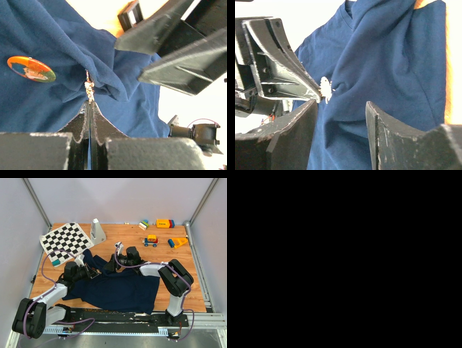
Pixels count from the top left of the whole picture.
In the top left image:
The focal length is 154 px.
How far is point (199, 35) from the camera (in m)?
0.167
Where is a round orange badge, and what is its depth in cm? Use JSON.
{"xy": [30, 69], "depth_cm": 16.8}
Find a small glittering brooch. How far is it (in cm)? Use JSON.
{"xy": [89, 89], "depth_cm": 13.7}
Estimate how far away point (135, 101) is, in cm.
36.8
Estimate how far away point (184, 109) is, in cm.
69.1
